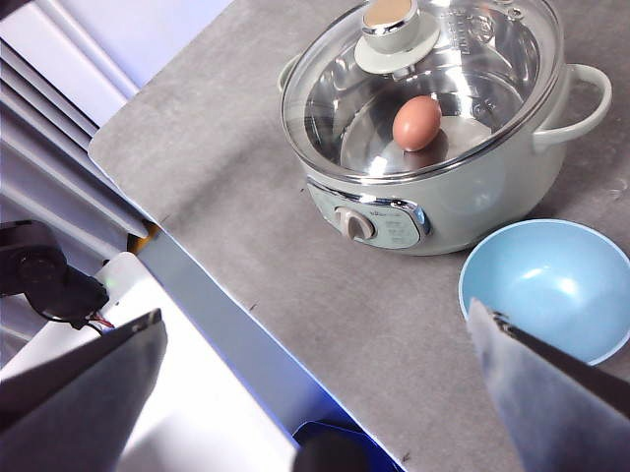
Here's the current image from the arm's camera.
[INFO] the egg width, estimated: 45 millimeters.
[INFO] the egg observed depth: 419 millimeters.
